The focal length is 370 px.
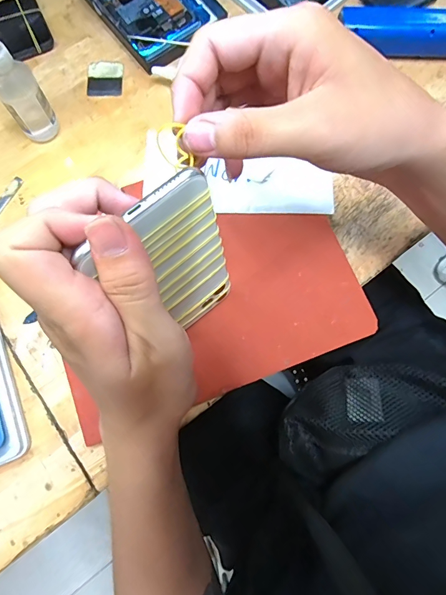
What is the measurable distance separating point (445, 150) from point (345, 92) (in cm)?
6.6

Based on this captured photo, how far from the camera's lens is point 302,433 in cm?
37.5

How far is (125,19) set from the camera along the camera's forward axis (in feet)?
1.189

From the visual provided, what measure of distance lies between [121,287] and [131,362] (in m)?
0.033

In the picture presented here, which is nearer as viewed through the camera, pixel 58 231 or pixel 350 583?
pixel 58 231

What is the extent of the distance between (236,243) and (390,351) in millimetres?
202

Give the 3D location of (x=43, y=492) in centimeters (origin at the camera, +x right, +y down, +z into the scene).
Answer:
(-13.6, 14.8, 28.2)

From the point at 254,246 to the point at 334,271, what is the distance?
0.230 ft

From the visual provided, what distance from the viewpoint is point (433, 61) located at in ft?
1.249

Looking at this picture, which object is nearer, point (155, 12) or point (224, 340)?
point (224, 340)

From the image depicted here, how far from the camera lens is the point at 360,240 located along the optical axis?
0.337 meters

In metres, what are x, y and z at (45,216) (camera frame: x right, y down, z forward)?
(-0.074, -0.034, 0.149)

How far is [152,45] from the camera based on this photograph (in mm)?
356

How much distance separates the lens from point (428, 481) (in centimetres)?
29.6

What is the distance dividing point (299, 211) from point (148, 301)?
0.213 metres

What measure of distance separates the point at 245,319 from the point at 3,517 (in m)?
0.238

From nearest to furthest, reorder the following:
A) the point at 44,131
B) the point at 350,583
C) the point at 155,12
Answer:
the point at 350,583 → the point at 44,131 → the point at 155,12

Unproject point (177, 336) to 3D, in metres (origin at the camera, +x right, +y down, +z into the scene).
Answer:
(-0.021, 0.017, 0.170)

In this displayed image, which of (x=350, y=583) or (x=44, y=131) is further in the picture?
(x=44, y=131)

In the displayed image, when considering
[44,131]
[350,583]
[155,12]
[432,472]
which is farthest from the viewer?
[155,12]

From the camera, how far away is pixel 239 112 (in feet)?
0.564

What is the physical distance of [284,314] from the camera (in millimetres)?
313

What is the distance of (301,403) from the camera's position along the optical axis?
0.383 m
